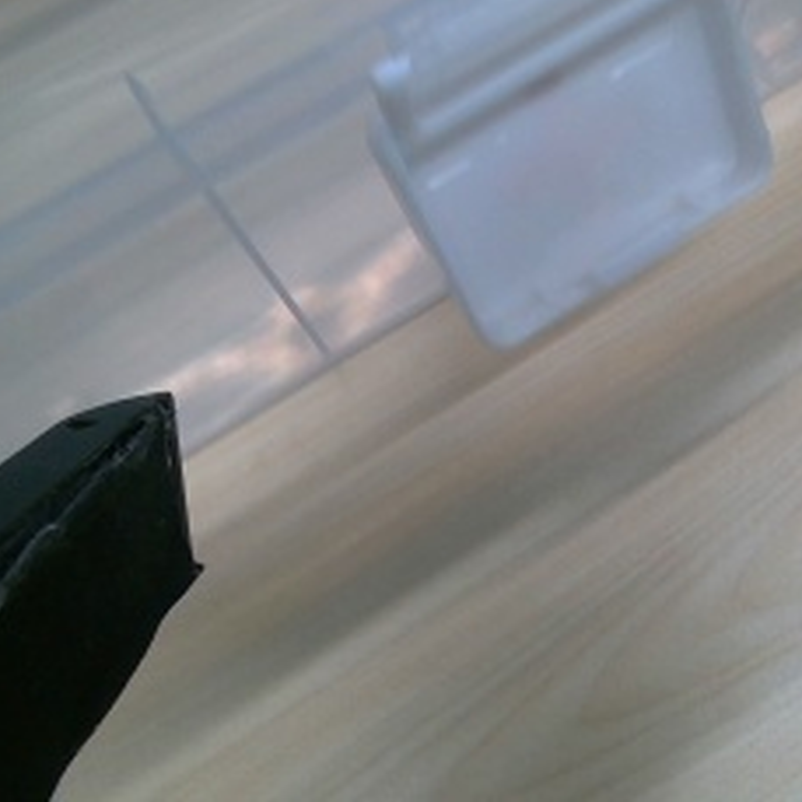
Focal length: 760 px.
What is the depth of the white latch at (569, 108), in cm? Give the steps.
Real size ≈ 7.0 cm
Opposite edges: (407, 208), (732, 9)
Size in pixels = √((732 - 407)² + (208 - 9)²) = 381 px
Depth = focal length × real size / size in pixels = 760 × 7.0 / 381 = 14.0 cm
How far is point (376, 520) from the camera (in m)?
0.19
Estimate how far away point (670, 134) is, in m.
0.14
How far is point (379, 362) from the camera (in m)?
0.20
